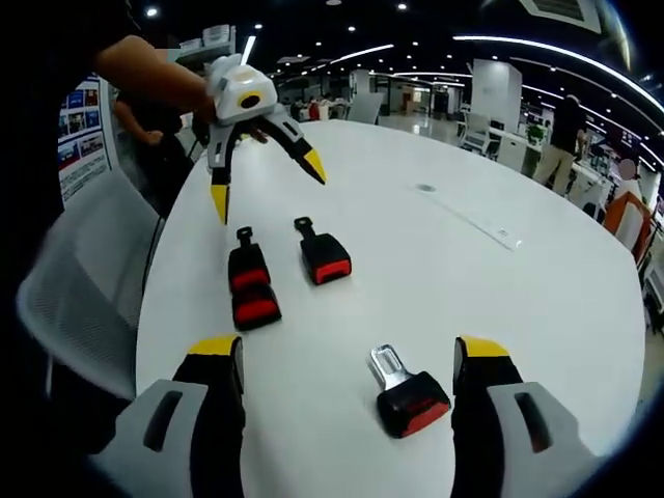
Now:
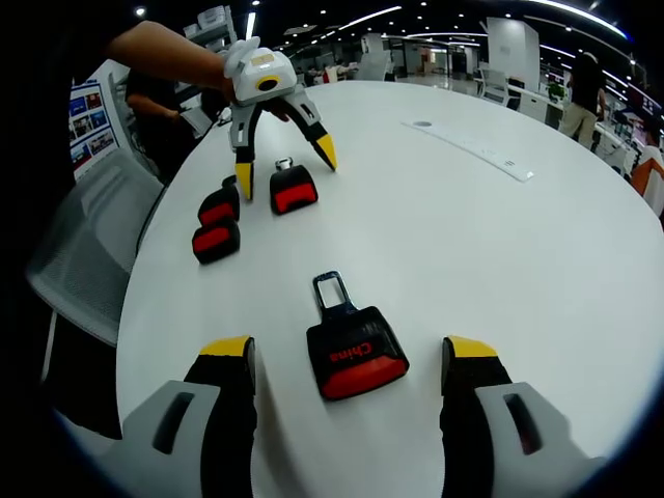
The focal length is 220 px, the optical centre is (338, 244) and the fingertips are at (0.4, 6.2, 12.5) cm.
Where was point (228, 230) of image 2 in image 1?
[272, 302]
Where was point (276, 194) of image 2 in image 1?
[317, 268]
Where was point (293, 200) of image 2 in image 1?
[329, 273]
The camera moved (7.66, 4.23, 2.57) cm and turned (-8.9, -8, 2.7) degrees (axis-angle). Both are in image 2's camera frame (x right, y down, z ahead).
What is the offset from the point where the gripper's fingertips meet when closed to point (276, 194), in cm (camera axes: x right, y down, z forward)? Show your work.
Match in image 1: (317, 268)
Lens distortion: small
Without the rotation = (317, 268) rotated by (8.9, 8, -2.7) degrees = (348, 234)
Shift in x = 348 - 276 = 72 px
Pixels from centre = 348 - 338 = 10 px
Depth = (focal length * move right - pixels from centre * move ahead) / shift = (220 * 7.66 - 10 * 2.57) / 72 = (1685.2 - 25.7) / 72 = 1659.5 / 72 = 23.0 cm
Right of the camera ≈ -6.8 cm
Down from the camera ≈ -5.5 cm
Offset = (right, down, depth) - fingertips = (-6.8, -5.5, 23.0) - (0.4, 6.2, 12.5) = (-7.2, -11.7, 10.5) cm
If I closed now, would that point be between the fingertips? no
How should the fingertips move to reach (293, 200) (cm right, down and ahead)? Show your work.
Match in image 1: (329, 273)
Lens distortion: small
Without the rotation = (329, 273) rotated by (8.9, 8, -2.7) degrees = (360, 238)
Shift in x = 360 - 293 = 67 px
Pixels from centre = 360 - 338 = 22 px
Depth = (focal length * move right - pixels from centre * move ahead) / shift = (220 * 7.66 - 22 * 2.57) / 67 = (1685.2 - 56.54) / 67 = 1628.66 / 67 = 24.3 cm
Right of the camera ≈ -5.2 cm
Down from the camera ≈ -5.0 cm
Offset = (right, down, depth) - fingertips = (-5.2, -5.0, 24.3) - (0.4, 6.2, 12.5) = (-5.6, -11.2, 11.8) cm
If I closed now, would that point be between the fingertips? no
